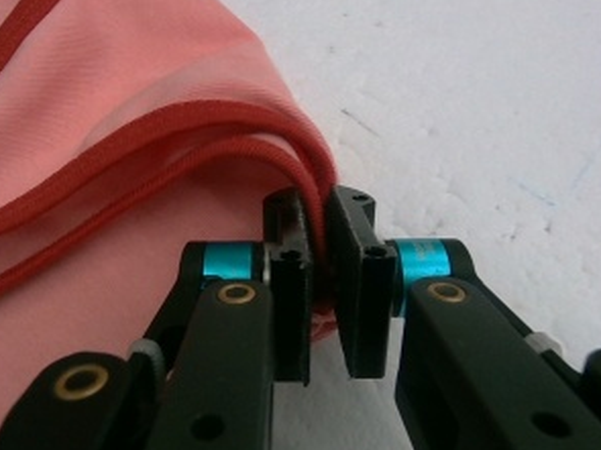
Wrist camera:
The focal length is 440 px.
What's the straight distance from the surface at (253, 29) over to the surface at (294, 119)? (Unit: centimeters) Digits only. 7.0
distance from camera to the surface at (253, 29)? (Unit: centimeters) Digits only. 15.2
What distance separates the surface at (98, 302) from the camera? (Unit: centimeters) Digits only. 10.5
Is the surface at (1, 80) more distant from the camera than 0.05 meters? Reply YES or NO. YES.
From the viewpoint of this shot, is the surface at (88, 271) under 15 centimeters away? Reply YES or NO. YES.
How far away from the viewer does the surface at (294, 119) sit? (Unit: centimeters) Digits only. 10.0
